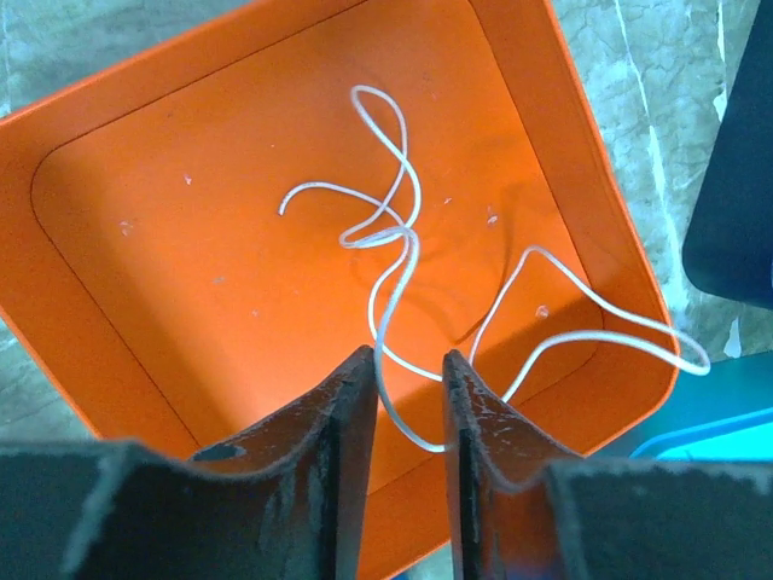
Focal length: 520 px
how far is the orange tray at (178, 299) away from the gripper tips
A rough figure will do.
=> 11cm
